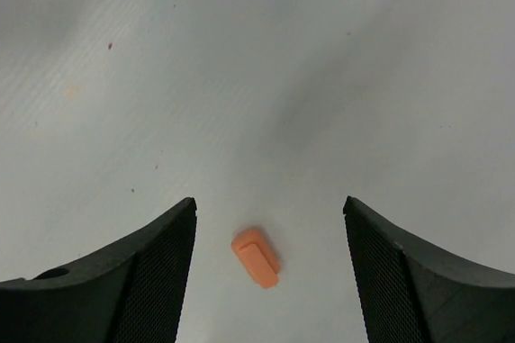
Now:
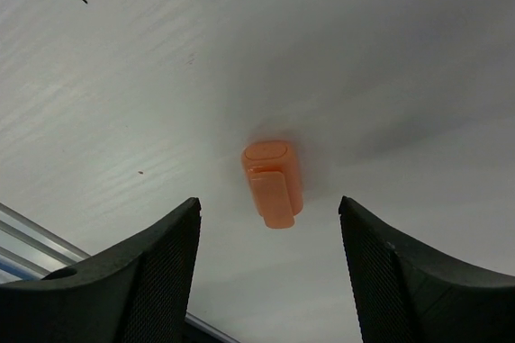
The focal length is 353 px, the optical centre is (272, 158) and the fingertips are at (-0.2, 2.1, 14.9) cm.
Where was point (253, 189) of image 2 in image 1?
[242, 260]
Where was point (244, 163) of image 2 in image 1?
[233, 247]
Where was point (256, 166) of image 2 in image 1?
[240, 245]
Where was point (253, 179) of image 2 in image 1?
[240, 253]
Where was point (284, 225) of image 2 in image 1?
[270, 282]
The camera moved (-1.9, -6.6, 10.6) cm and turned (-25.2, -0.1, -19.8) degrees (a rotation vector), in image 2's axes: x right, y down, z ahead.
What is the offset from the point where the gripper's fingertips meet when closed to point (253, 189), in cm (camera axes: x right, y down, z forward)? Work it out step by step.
Same point in image 1: (242, 260)
Lens distortion: small
With the camera's turn undone = (242, 260) rotated by (25.2, 0.1, 19.8) degrees = (238, 89)
Parallax in y = 89 - 189 = -100 px
Pixels from centre = 89 - 158 = -69 px
Depth = (focal length * move down - pixels from centre * move ahead) / parallax = (353 * (-6.6) - (-69) * 10.6) / (-100) = (-2329.8 - (-731.4)) / (-100) = -1598.4 / (-100) = 16.0 cm
Right of the camera = (x - centre x) * depth / focal length = (253 - 272) * 16.0 / 353 = -0.9 cm
Down from the camera = (y - centre y) * depth / focal length = (189 - 158) * 16.0 / 353 = 1.4 cm
Offset = (right, down, depth) - fingertips = (-0.9, 1.4, 16.0) - (-0.2, 2.1, 14.9) = (-0.7, -0.7, 1.1) cm
If I closed now, would that point be between the fingertips? maybe
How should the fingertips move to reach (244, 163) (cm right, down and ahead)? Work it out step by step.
Same point in image 1: (233, 247)
Lens distortion: small
With the camera's turn undone = (233, 247) rotated by (25.2, 0.1, 19.8) degrees = (233, 74)
Parallax in y = 74 - 163 = -89 px
Pixels from centre = 74 - 158 = -84 px
Depth = (focal length * move down - pixels from centre * move ahead) / parallax = (353 * (-6.6) - (-84) * 10.6) / (-89) = (-2329.8 - (-890.4)) / (-89) = -1439.4 / (-89) = 16.2 cm
Right of the camera = (x - centre x) * depth / focal length = (244 - 272) * 16.2 / 353 = -1.3 cm
Down from the camera = (y - centre y) * depth / focal length = (163 - 158) * 16.2 / 353 = 0.2 cm
Offset = (right, down, depth) - fingertips = (-1.3, 0.2, 16.2) - (-0.2, 2.1, 14.9) = (-1.1, -1.9, 1.3) cm
If I closed now, would that point be between the fingertips? no
